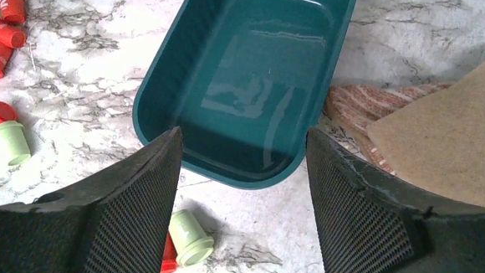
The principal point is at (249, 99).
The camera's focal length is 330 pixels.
Operator: Where in 3D space is the green capsule, relative to the camera? Use the camera axes x right, y down, z forward and give the answer in millimetres.
Robot: (-50, 122, 286)
